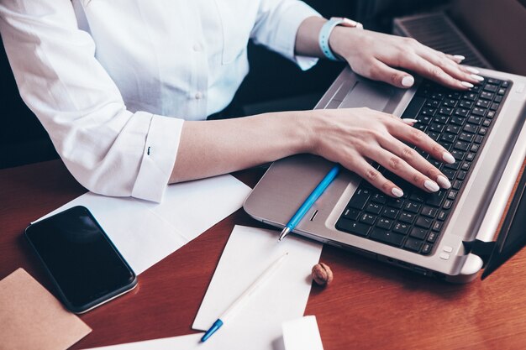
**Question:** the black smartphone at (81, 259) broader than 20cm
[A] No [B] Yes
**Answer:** [A] No

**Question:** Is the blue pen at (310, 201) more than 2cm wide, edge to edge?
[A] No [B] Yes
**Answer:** [A] No

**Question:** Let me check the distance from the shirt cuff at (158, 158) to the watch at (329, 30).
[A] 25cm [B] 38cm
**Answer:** [B] 38cm

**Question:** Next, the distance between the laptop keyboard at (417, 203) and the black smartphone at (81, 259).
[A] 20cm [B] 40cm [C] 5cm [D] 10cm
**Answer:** [B] 40cm

